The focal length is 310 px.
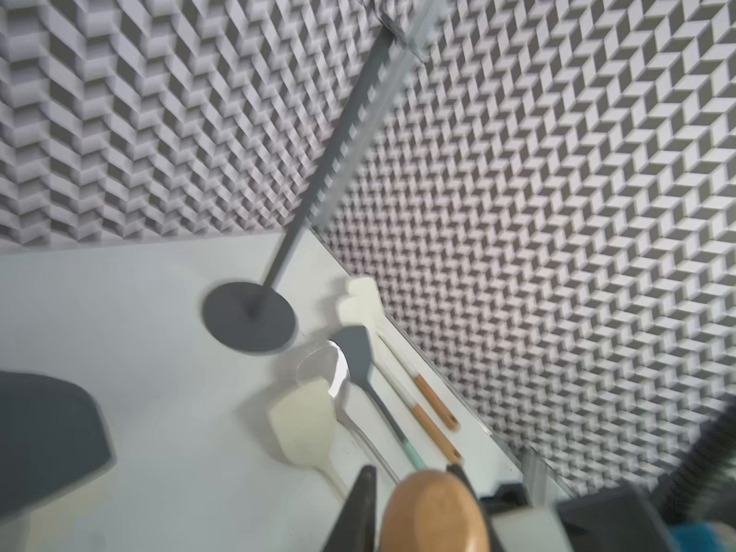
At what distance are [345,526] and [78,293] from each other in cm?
48.4

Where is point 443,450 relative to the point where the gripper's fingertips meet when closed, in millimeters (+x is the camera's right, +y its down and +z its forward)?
(125, 232, 425)

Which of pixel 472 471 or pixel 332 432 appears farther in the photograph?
pixel 472 471

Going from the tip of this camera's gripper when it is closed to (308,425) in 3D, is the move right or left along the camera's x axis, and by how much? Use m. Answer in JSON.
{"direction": "left", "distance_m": 0.084}

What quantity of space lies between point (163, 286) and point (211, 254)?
109 millimetres

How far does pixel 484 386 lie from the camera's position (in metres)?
0.684

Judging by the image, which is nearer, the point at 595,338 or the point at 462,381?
the point at 595,338

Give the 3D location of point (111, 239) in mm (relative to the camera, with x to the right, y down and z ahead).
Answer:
(-371, -47, 484)

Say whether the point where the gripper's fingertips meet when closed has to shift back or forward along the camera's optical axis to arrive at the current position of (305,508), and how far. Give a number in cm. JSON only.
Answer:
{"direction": "forward", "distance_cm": 26.7}

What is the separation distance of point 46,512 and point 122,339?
6.61 inches

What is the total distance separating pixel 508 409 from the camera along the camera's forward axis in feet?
2.172

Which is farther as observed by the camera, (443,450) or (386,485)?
(443,450)

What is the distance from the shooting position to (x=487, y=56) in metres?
0.578

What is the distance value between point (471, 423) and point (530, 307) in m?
0.259

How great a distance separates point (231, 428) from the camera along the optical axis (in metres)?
0.381

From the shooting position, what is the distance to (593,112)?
1.643ft

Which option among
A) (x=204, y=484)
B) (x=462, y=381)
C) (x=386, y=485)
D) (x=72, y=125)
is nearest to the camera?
(x=204, y=484)

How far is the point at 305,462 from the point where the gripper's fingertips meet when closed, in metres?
0.353

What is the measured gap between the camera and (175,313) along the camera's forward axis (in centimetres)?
44.9

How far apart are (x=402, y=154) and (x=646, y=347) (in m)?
0.592

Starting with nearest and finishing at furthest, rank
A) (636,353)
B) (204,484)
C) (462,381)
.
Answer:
(204,484) < (636,353) < (462,381)

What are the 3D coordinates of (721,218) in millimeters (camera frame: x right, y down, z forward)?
(542, -85, 432)

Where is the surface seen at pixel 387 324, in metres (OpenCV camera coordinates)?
(0.050, 0.109, 0.703)

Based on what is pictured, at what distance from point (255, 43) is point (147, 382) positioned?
1.386 ft

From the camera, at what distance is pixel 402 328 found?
2.525 ft

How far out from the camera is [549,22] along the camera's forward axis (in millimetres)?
518

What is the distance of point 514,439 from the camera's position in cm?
66.6
